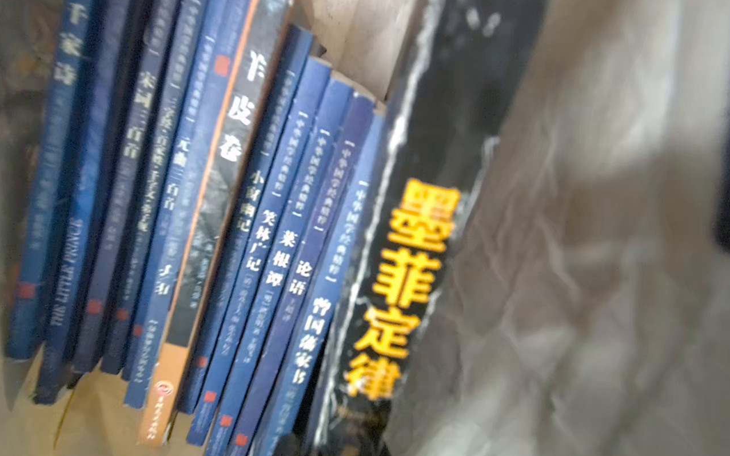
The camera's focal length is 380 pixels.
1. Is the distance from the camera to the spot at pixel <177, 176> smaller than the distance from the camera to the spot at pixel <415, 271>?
No
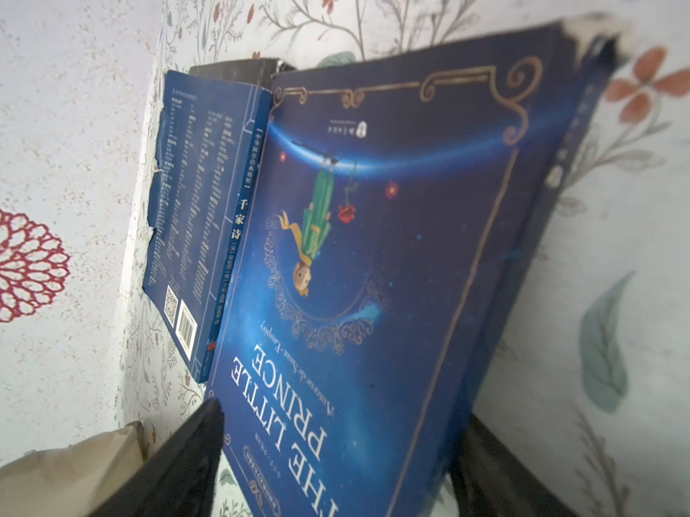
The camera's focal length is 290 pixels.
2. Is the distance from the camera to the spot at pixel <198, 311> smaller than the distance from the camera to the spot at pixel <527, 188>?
No
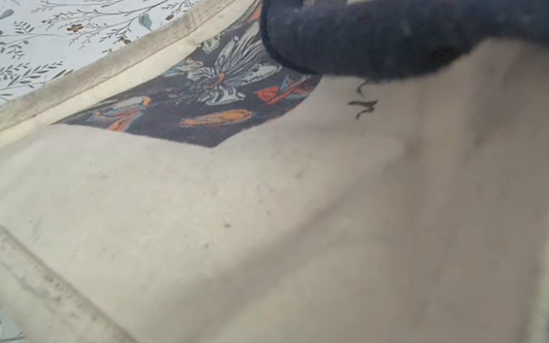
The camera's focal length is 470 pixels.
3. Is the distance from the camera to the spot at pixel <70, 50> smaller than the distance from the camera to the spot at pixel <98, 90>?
No
